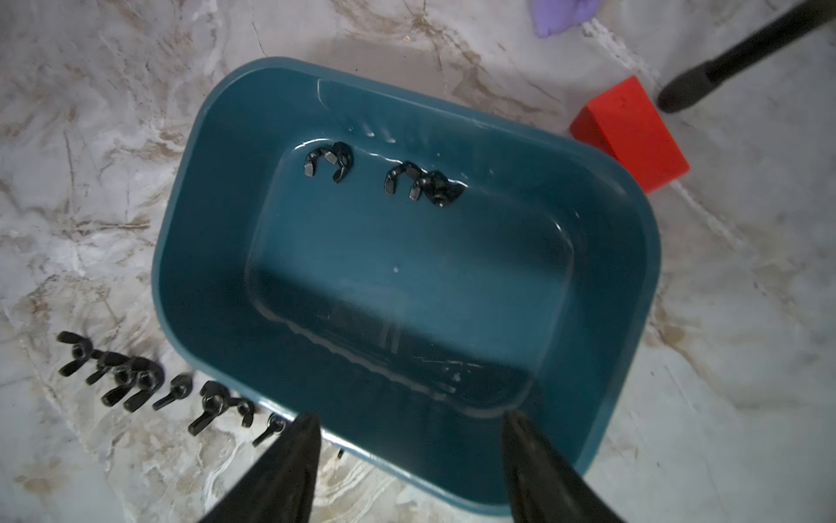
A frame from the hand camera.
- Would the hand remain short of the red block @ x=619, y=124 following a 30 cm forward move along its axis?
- no
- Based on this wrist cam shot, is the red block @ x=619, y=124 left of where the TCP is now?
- no
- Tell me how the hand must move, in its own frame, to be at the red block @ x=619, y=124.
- 11.2 cm right / 7.8 cm up / 11.2 cm forward
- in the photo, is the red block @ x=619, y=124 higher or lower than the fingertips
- higher
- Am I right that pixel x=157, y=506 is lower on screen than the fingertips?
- yes
